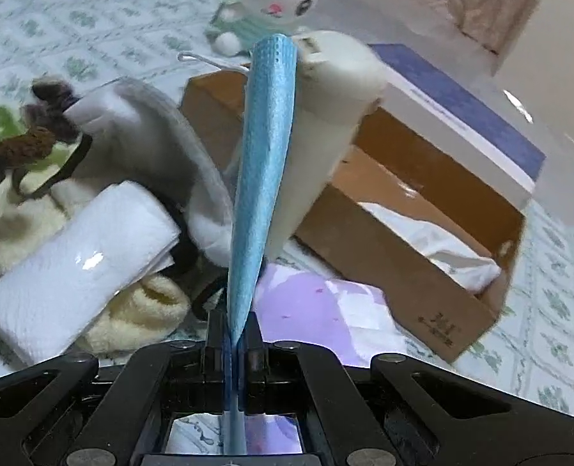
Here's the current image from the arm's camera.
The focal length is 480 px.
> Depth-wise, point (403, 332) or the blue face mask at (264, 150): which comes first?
the blue face mask at (264, 150)
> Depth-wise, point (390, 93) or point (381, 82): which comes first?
point (381, 82)
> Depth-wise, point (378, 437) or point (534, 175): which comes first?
point (378, 437)
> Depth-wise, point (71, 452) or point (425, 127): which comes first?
point (71, 452)
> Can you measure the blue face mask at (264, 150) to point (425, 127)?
about 573 millimetres
